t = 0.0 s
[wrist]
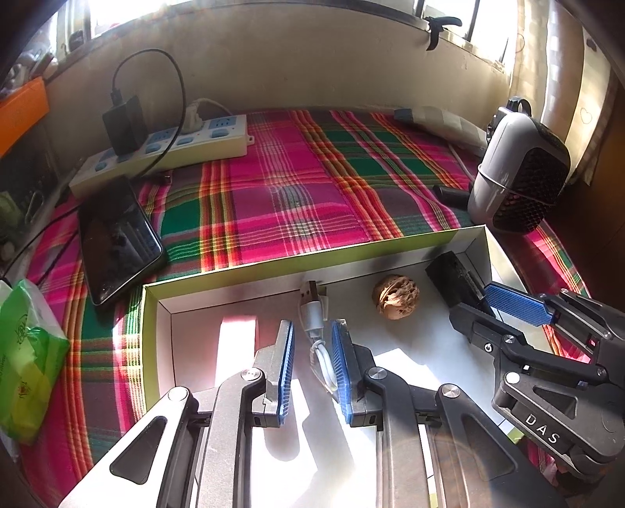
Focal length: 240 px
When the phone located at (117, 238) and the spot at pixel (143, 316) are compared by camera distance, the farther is the phone located at (117, 238).
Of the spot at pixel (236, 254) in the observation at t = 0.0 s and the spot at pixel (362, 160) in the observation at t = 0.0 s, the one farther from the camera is the spot at pixel (362, 160) in the observation at t = 0.0 s.
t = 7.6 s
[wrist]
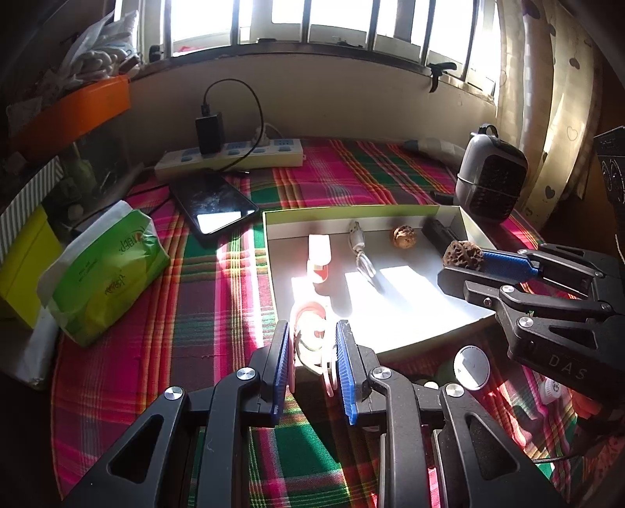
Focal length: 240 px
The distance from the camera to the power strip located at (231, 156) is 13.3 inches.
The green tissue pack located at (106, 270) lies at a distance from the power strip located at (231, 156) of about 10.2 inches.
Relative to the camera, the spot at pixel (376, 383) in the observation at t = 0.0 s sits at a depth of 2.9 inches.
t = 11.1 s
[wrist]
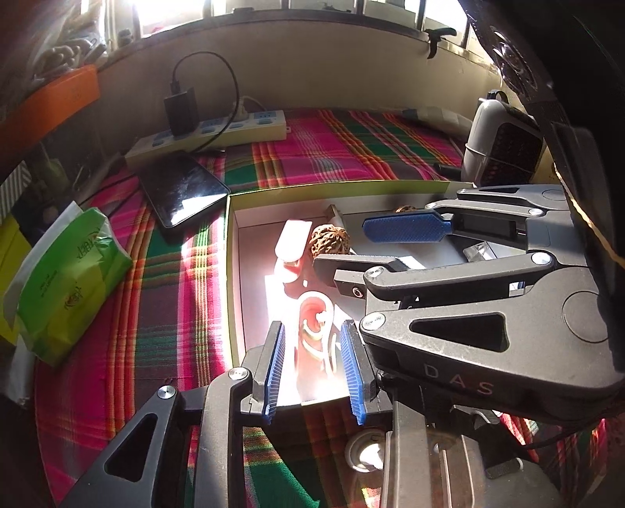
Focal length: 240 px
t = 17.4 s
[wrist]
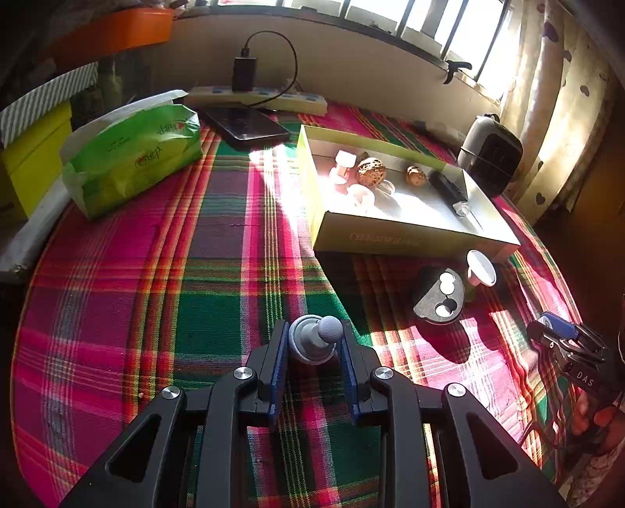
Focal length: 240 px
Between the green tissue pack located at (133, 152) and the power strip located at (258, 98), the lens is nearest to the green tissue pack.
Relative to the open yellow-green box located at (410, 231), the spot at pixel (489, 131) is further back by 3.7 inches.
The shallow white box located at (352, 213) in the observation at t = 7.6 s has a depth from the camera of 9.4 inches.
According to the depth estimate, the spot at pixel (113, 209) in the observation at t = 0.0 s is 6.8 inches from the camera.
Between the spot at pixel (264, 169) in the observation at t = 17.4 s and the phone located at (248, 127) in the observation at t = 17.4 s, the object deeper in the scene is the phone located at (248, 127) in the observation at t = 17.4 s.
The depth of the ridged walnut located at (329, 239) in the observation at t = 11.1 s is 5.9 inches.
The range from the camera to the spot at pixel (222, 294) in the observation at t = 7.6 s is 7.8 inches.
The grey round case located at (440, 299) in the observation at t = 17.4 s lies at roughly 5.7 inches from the camera.
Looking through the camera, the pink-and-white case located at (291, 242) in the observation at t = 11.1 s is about 6.2 inches away.
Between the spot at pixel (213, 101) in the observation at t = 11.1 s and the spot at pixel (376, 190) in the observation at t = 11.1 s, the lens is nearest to the spot at pixel (376, 190) in the observation at t = 11.1 s.
